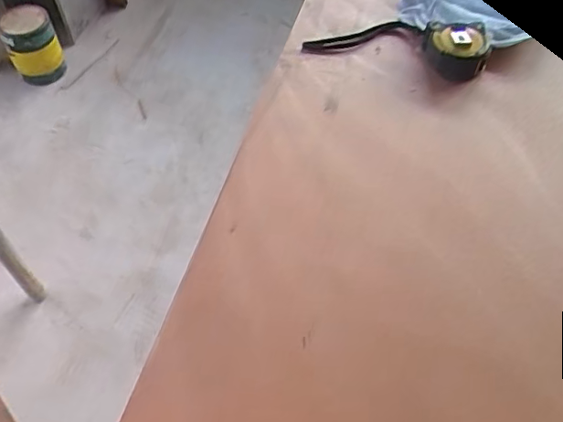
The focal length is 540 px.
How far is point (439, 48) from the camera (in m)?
0.606
